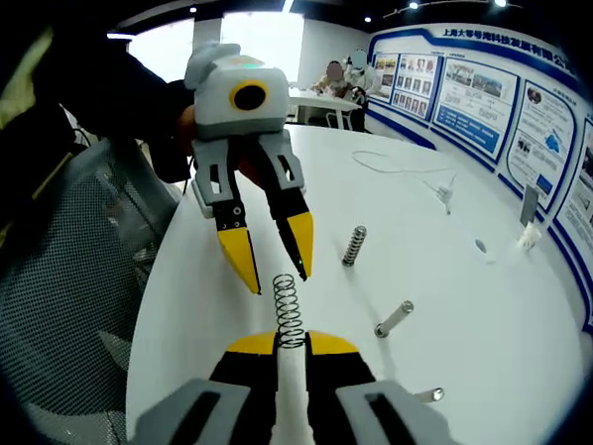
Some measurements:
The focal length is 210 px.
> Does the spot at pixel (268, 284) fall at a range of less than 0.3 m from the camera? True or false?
true
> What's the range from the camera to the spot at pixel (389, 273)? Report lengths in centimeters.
25.0 cm
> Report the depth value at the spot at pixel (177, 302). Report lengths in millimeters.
186 mm
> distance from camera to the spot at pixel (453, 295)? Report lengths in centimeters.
22.4 cm
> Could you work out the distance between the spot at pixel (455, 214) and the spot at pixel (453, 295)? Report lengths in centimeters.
27.2 cm
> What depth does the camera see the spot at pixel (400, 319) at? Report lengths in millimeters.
157 mm
